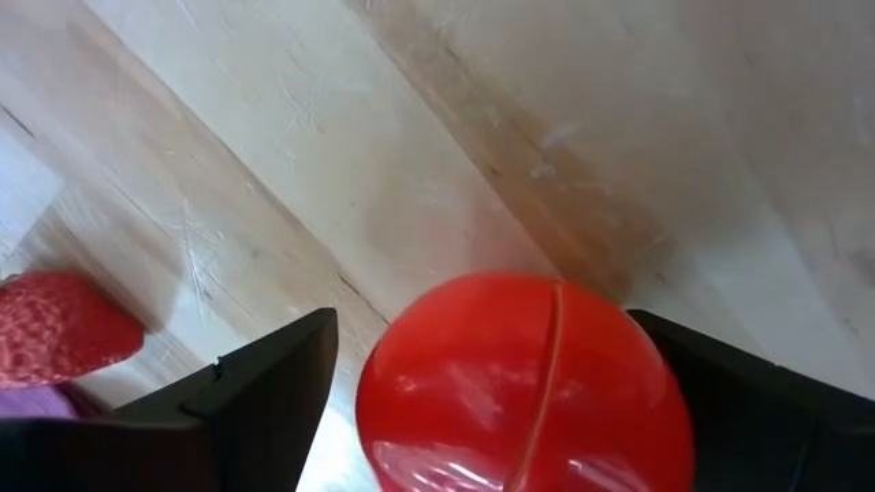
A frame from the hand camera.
Along the camera's depth axis, the strawberry at pixel (69, 334) relative to the red ball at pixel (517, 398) is farther.
For horizontal centring in the image, the strawberry at pixel (69, 334) has to move to the right.
The red ball, compared to the strawberry at pixel (69, 334), appears on the right side in the image.
